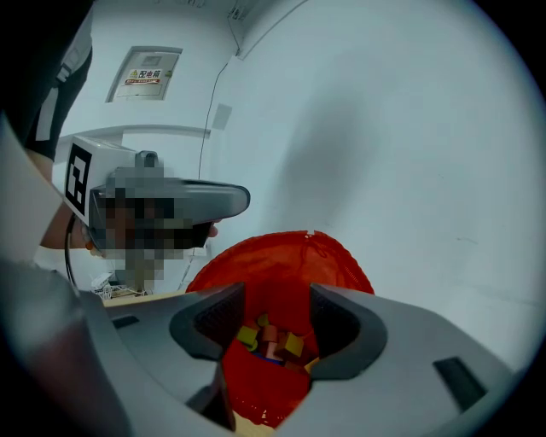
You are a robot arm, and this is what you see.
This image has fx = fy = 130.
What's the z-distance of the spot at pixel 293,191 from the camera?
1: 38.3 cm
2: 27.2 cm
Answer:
1
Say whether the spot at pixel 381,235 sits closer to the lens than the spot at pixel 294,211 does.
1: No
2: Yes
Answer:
2
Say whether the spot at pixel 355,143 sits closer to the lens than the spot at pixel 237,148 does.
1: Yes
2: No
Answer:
1
